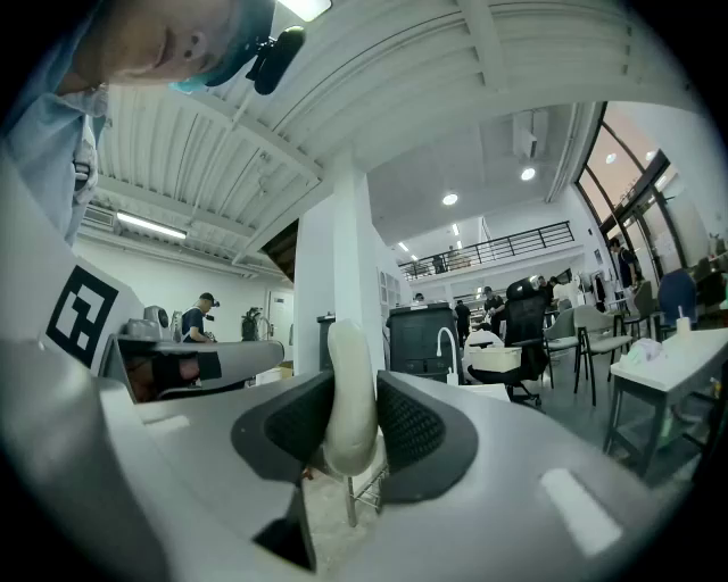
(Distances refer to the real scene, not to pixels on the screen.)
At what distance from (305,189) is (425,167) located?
3.935 metres

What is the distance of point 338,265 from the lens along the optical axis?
1.157 meters

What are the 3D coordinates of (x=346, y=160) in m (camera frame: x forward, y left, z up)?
(1.358, 0.139, 1.158)

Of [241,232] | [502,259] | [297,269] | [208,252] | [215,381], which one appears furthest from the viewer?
[502,259]

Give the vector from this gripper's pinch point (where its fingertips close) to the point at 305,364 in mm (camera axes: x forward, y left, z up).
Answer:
(1434, 536, -689)

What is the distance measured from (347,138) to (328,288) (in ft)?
5.102

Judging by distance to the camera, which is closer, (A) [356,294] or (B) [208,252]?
(A) [356,294]

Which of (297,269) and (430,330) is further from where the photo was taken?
(297,269)

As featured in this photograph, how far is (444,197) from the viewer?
4.822m

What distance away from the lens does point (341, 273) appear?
3.689 ft

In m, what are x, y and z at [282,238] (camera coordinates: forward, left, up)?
(2.595, 1.281, 0.806)

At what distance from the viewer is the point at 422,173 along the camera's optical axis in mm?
4132

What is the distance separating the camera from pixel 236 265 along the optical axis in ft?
10.435

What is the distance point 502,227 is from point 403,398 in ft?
22.694

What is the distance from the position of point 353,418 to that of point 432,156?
5.256 m

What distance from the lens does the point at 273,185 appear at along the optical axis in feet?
5.852

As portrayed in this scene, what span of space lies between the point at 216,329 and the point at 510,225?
8649mm

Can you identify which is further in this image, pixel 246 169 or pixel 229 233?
pixel 229 233

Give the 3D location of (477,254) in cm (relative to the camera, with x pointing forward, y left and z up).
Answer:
(522.4, -397.3, 116.1)

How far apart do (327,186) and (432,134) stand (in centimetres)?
111.6

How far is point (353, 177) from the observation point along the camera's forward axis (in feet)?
4.119

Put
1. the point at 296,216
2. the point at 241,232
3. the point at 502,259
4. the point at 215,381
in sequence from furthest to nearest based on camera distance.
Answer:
the point at 502,259
the point at 241,232
the point at 296,216
the point at 215,381

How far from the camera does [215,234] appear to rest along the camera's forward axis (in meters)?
2.490

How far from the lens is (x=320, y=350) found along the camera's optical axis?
1605 mm

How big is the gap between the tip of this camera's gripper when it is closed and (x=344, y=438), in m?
0.043

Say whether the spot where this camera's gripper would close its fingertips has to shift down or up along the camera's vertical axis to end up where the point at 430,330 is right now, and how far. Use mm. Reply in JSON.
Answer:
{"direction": "down", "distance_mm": 269}

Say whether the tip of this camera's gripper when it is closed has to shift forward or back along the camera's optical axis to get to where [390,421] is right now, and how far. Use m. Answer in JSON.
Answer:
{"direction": "back", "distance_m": 0.023}
